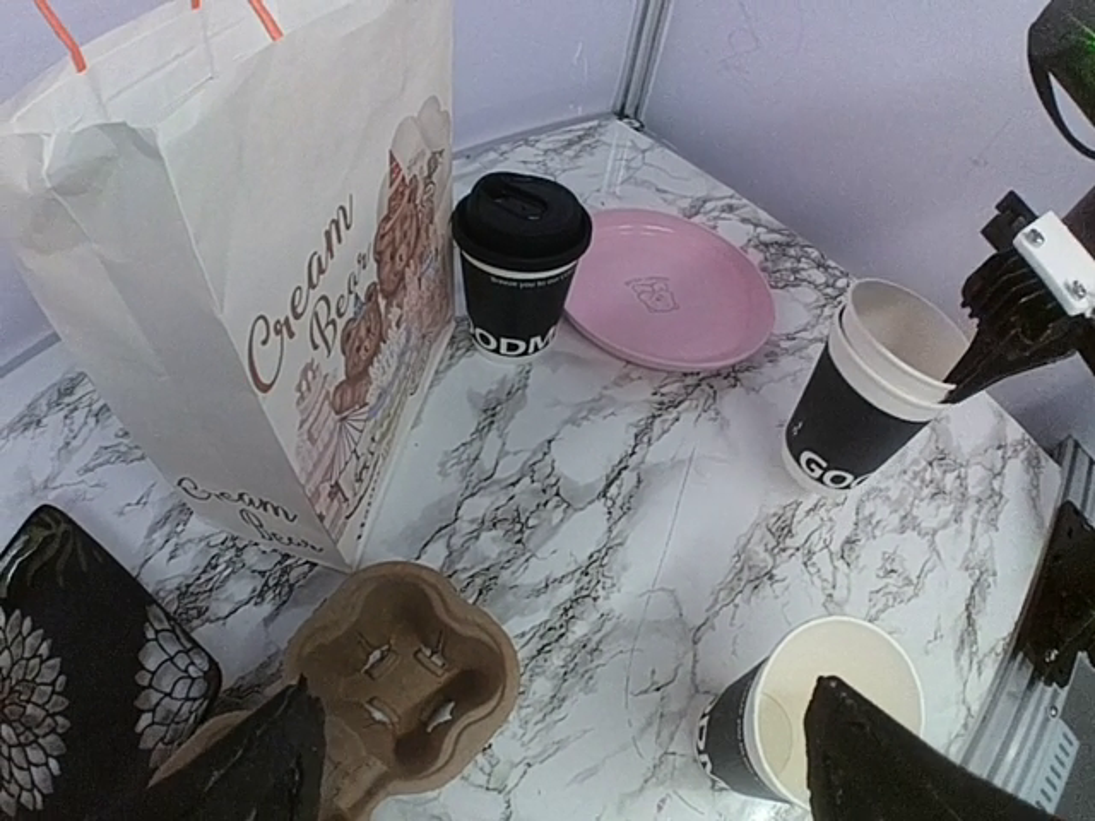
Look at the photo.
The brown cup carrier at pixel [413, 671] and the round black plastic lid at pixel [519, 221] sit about 10.4 inches from each other.
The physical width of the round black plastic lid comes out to 3.4 inches.
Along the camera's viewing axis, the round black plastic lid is 13.0 inches out.
